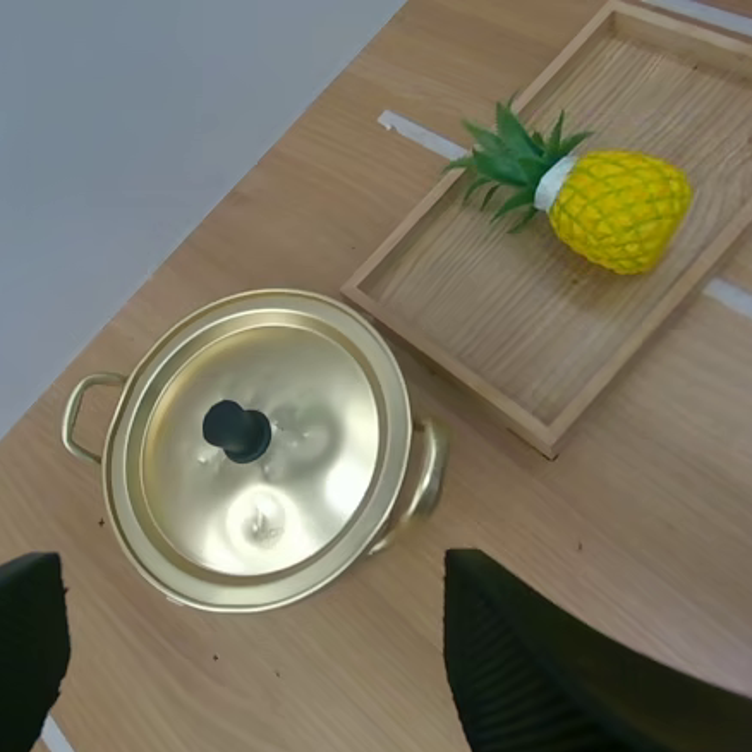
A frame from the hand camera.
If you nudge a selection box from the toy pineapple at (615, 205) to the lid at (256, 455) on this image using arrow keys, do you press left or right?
Left
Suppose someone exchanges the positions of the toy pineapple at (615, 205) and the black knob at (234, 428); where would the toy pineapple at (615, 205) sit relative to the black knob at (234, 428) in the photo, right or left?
Left
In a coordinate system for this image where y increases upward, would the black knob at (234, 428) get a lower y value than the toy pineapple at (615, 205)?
Yes
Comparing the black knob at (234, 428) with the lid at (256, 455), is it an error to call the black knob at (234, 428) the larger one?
Yes
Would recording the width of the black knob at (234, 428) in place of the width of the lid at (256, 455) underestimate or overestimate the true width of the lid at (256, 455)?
Underestimate
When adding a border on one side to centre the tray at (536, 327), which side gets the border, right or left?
Right
